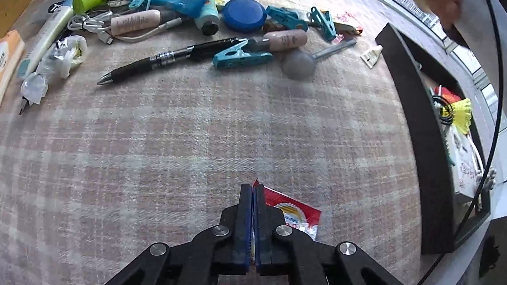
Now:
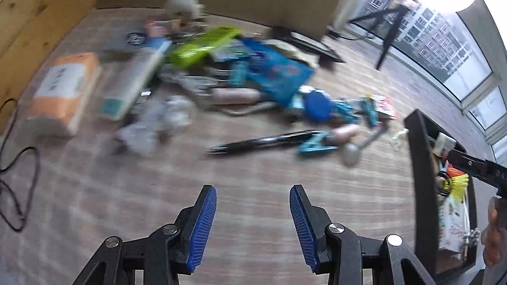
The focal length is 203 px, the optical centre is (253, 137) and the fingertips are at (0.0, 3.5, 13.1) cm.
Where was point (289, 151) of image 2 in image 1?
[201, 66]
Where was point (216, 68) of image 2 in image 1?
[116, 0]
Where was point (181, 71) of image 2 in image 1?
[87, 16]
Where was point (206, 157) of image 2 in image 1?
[96, 91]
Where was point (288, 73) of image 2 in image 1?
out of view
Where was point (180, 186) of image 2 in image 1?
[67, 130]
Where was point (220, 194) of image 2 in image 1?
[105, 130]
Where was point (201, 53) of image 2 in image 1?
out of view
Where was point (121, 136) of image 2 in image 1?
[21, 90]
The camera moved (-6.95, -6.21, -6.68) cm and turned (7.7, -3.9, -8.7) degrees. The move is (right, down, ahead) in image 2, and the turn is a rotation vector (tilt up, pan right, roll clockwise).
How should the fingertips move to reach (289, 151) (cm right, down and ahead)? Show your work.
Match in image 1: (201, 66)
Lens distortion: small
Without the rotation = (201, 66) rotated by (-7.7, 3.9, 8.7) degrees = (226, 90)
Parallax in x = 226 - 289 = -63 px
Pixels from centre = 226 - 253 = -27 px
Depth = (focal length * move right - pixels from centre * move ahead) / parallax = (203 * (-6.95) - (-27) * (-6.68)) / (-63) = (-1410.85 - 180.36) / (-63) = -1591.21 / (-63) = 25.3 cm
Right of the camera = (x - centre x) * depth / focal length = (289 - 253) * 25.3 / 203 = 4.5 cm
Down from the camera = (y - centre y) * depth / focal length = (151 - 137) * 25.3 / 203 = 1.7 cm
Offset = (right, down, depth) - fingertips = (4.5, 1.7, 25.3) - (0.0, 3.5, 13.1) = (4.5, -1.8, 12.2) cm
Between the fingers? no
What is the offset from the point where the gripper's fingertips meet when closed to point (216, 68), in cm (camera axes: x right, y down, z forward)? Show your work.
Match in image 1: (116, 0)
Lens distortion: too large to triangulate
Depth by eye ≈ 24.1 cm
Right of the camera ≈ -4.6 cm
Down from the camera ≈ -8.6 cm
Offset = (right, down, depth) - fingertips = (-4.6, -8.6, 24.1) - (0.0, 3.5, 13.1) = (-4.6, -12.1, 11.0) cm
Between the fingers? no
